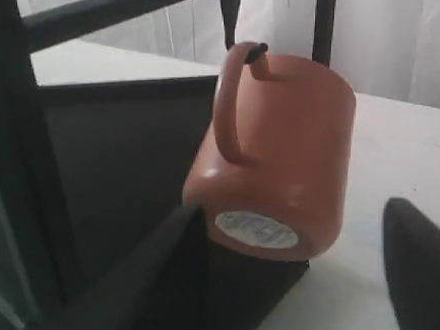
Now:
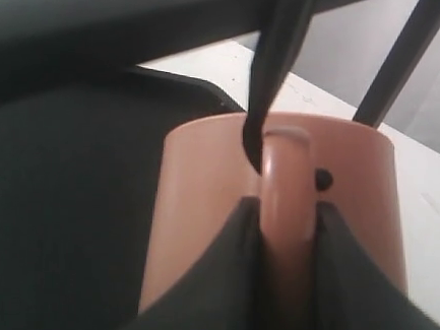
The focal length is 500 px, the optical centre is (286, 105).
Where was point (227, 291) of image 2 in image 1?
on the gripper
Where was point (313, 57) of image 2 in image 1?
hidden
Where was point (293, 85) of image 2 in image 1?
hidden
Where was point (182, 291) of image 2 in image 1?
on the gripper
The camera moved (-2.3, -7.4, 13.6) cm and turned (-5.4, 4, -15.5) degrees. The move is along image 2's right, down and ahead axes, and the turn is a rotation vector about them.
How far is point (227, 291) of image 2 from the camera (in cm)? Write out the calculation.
Same point in image 1: it moves with the camera, so can't triangulate
Depth by eye ≈ 7.7 cm
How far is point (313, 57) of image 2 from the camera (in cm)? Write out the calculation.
Same point in image 1: hidden, so can't triangulate
Depth by eye ≈ 74.0 cm
